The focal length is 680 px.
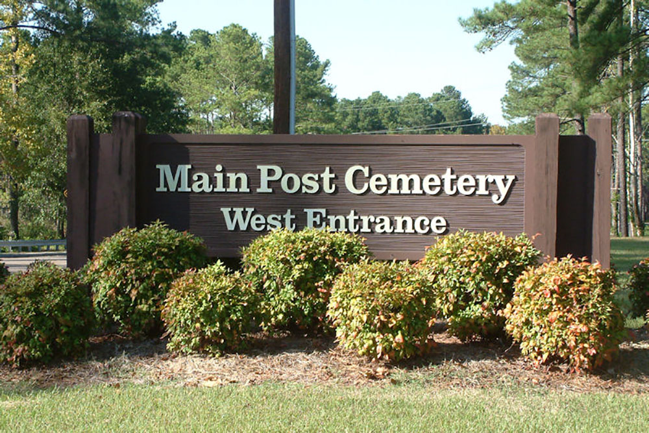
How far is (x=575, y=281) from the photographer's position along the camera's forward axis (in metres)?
5.75

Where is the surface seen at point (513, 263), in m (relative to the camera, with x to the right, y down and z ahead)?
(1.76, 0.43, 6.34)

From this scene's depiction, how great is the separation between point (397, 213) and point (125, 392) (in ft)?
11.7

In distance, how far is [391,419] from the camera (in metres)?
4.59

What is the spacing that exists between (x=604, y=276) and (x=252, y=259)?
3.26 metres

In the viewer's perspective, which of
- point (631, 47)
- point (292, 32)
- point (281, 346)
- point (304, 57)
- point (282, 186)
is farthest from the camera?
point (304, 57)

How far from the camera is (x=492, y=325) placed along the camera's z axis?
246 inches

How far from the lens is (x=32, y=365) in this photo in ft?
19.9

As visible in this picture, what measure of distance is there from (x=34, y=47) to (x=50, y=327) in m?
27.9

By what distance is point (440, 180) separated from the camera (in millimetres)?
7512

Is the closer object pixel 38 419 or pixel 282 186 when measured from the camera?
pixel 38 419

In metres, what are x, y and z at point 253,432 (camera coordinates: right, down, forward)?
(-0.45, 1.38, 4.35)

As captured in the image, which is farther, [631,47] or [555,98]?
[555,98]

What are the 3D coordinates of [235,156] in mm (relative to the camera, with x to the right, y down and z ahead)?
(-1013, -690, 7797)

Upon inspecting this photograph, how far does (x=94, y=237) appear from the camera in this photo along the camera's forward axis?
7.87 metres

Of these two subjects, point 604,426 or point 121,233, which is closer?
point 604,426

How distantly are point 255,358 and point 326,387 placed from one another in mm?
981

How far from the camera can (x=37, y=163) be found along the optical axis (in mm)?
28500

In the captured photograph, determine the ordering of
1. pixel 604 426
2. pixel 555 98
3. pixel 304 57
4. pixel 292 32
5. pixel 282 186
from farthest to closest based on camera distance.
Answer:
pixel 304 57, pixel 555 98, pixel 292 32, pixel 282 186, pixel 604 426

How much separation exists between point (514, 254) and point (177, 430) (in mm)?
3535

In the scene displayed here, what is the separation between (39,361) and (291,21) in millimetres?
5857

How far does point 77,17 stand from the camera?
24.5 meters

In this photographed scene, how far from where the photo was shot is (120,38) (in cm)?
2752
